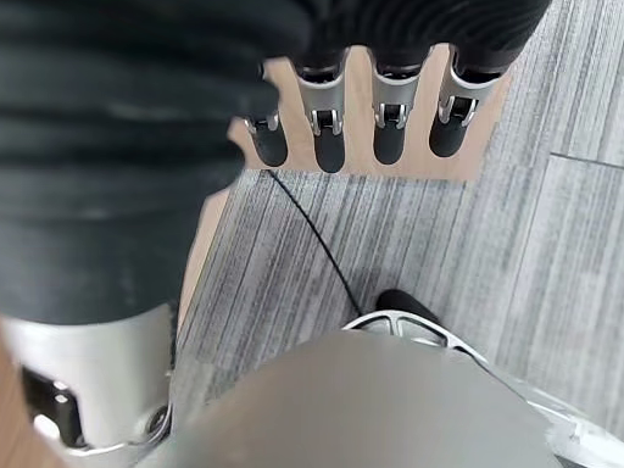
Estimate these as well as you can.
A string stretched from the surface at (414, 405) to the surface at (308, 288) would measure 20 inches.
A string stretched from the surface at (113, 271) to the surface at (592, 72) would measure 32 inches.
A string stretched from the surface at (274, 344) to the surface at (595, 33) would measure 30 inches.
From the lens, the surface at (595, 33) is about 26 inches away.
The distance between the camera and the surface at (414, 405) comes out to 6 inches.
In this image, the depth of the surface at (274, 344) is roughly 25 inches.
